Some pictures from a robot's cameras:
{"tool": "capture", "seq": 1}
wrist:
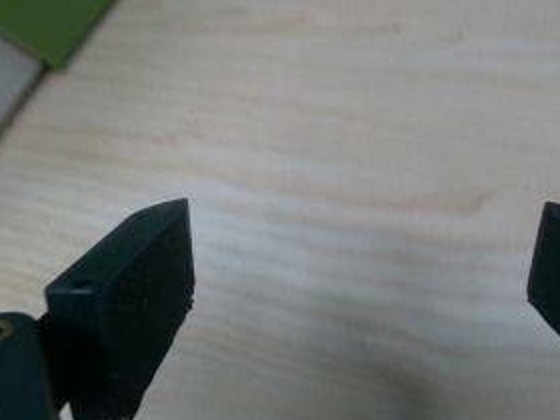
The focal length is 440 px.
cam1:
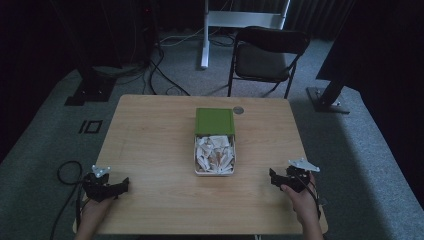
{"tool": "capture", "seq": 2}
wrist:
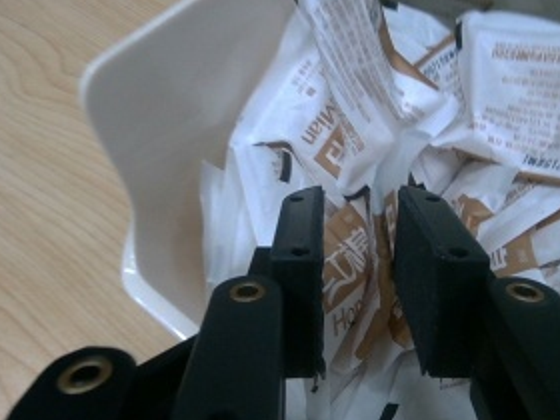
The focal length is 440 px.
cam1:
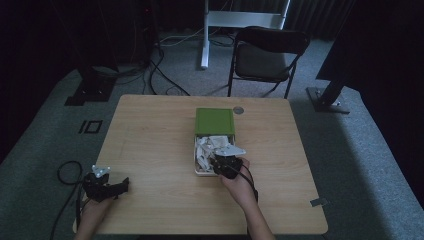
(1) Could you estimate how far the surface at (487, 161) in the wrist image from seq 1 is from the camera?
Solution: 17.3cm
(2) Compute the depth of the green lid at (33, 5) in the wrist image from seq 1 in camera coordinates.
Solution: 20.2cm
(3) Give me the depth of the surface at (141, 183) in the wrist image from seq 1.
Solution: 18.4cm
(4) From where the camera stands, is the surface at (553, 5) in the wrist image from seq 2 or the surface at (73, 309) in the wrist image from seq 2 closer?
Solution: the surface at (553, 5) in the wrist image from seq 2
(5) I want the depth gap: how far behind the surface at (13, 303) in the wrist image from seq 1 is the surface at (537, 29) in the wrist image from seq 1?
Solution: 4.9cm
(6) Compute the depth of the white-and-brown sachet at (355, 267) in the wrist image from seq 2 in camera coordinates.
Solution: 11.9cm
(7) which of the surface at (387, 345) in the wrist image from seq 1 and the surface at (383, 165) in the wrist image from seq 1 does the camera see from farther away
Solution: the surface at (383, 165) in the wrist image from seq 1
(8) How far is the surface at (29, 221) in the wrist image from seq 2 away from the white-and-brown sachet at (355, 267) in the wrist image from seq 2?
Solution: 17.0cm
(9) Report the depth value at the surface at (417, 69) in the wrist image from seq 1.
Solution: 20.4cm
